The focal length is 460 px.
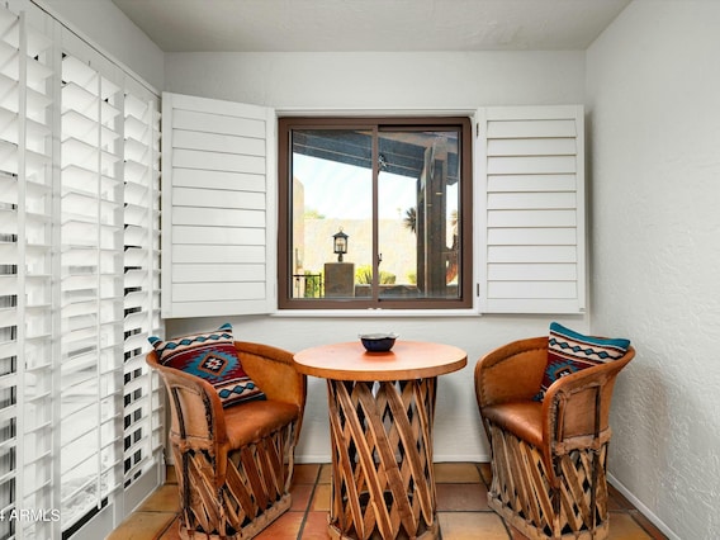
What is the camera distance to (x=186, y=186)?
270cm

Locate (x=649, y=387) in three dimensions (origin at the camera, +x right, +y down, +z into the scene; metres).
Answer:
(1.39, 0.56, 2.17)

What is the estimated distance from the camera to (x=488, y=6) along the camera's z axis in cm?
238

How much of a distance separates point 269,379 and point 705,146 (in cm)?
228

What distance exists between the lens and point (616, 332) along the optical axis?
8.22 feet

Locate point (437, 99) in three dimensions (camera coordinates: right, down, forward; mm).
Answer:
(492, -1072, 2886)

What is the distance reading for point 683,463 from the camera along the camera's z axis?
1.93m

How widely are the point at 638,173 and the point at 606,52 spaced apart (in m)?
0.81

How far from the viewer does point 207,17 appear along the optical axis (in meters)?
2.52

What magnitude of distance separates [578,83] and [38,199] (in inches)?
116

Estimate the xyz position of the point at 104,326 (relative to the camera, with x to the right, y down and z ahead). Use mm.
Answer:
(-1167, 258, 2150)

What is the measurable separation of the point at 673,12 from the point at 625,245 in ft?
3.59

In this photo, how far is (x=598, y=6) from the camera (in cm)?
236

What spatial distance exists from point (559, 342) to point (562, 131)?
4.21ft

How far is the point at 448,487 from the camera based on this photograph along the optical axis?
8.32 feet

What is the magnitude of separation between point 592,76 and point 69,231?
2.93 m

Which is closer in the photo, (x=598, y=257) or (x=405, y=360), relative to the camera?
(x=405, y=360)

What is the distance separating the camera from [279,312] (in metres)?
2.91

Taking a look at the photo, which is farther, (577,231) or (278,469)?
(577,231)

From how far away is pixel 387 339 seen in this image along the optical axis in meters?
2.23

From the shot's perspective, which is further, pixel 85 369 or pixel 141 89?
pixel 141 89
